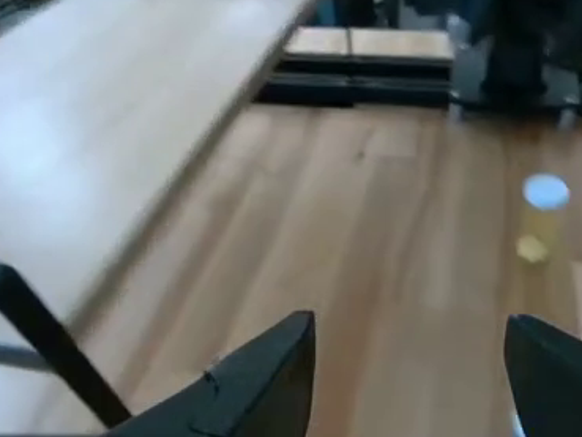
The distance between the lens and the point at (284, 314) is 34.7 cm.
In this image, the depth of the point at (467, 164) is roughly 43.5 cm.
Of the point at (133, 311) and the point at (439, 417), the one with the larger depth is the point at (133, 311).
The estimated distance from the point at (467, 164) to the point at (439, 417) is 24.0 cm.
From the lens, the point at (576, 117) is about 46.6 cm away.
Of the point at (90, 67) and the point at (85, 358), nearest the camera position is the point at (85, 358).
Between the point at (133, 311) and the point at (90, 67), the distance is 16.0 cm.
